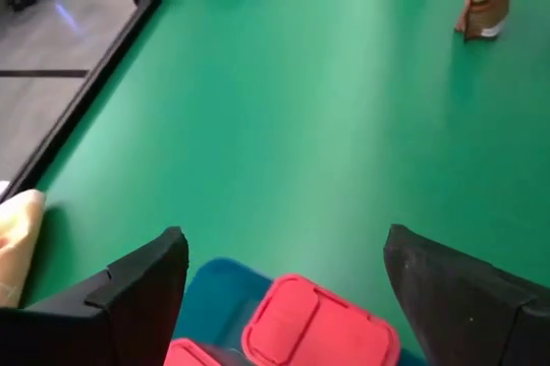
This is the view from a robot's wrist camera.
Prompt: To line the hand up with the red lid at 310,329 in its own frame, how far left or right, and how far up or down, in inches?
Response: 0.6 inches to the right, 2.4 inches down

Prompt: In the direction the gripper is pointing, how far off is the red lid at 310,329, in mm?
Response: Approximately 26 millimetres

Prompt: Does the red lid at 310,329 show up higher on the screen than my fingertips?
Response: No

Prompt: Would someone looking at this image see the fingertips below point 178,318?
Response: No

